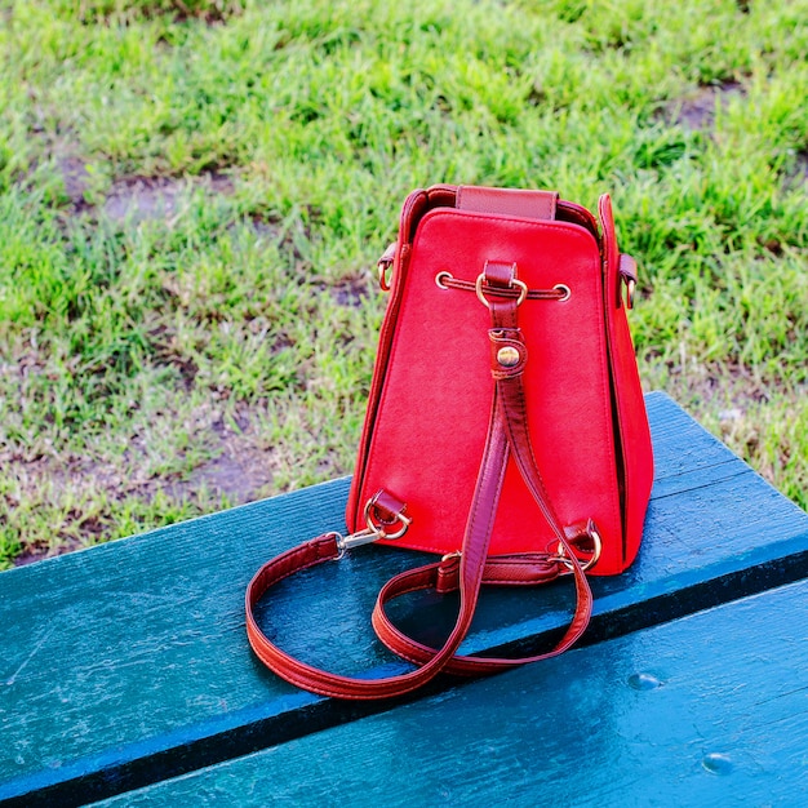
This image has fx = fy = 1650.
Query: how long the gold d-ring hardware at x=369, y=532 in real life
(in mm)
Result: Around 53 millimeters
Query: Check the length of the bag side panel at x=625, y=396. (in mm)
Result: Around 247 millimeters
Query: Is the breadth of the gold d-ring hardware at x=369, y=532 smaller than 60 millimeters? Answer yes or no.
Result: Yes
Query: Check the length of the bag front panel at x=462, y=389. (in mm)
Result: Around 226 millimeters
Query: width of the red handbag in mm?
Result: Around 190 millimeters
